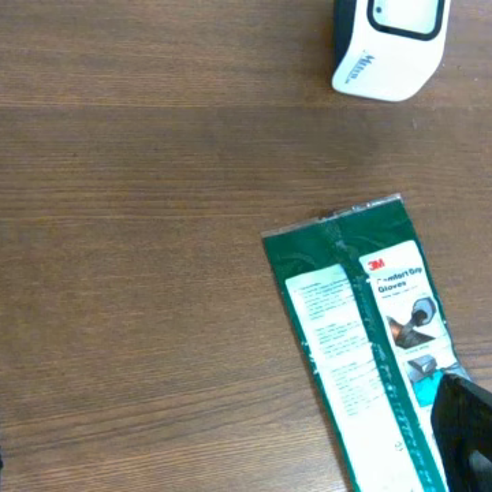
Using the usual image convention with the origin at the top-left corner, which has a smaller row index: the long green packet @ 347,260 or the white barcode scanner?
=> the white barcode scanner
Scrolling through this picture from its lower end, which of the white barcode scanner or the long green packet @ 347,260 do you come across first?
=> the long green packet
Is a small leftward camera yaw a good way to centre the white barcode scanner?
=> no
